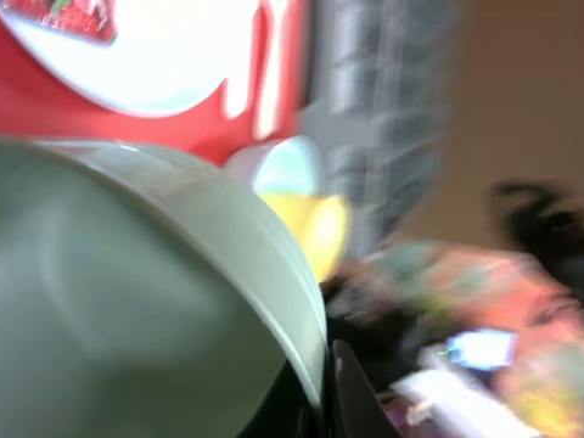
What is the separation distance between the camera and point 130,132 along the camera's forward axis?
249mm

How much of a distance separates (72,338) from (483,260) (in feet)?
6.538

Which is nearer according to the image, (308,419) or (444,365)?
(308,419)

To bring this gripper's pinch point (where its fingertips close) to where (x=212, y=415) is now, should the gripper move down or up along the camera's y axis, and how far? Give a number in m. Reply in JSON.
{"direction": "down", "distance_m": 0.031}

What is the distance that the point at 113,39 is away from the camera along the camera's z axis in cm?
22.3

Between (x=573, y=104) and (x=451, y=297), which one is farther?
(x=451, y=297)

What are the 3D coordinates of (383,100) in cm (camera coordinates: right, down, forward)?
(9.2, -11.8, 38.7)

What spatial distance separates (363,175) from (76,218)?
319 mm

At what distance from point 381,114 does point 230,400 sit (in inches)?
12.79

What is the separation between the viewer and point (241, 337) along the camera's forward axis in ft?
0.433

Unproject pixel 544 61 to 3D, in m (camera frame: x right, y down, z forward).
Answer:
(0.517, -0.324, 0.762)

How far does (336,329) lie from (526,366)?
1.512 m

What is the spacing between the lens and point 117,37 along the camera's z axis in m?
0.225

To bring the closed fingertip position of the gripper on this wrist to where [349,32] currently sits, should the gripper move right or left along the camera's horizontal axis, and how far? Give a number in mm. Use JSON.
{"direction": "right", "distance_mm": 49}

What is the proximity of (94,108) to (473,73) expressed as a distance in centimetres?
82.6

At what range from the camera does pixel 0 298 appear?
12.6 centimetres

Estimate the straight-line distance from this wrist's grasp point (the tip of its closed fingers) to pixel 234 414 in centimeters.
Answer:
5.3

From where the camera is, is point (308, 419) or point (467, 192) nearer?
point (308, 419)

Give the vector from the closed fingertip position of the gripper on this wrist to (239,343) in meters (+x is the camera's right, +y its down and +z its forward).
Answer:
(-0.025, 0.007, 0.038)

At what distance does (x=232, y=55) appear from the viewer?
0.308 meters

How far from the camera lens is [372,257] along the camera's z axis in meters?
0.461

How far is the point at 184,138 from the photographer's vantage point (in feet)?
0.953

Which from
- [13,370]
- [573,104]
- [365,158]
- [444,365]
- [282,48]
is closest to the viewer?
[13,370]

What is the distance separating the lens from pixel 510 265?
180.3cm

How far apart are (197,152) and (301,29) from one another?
0.582 feet

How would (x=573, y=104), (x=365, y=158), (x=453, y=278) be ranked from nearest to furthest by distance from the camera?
(x=365, y=158) → (x=573, y=104) → (x=453, y=278)

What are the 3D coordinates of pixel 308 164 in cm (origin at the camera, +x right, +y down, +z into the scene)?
(1.6, -5.1, 37.6)
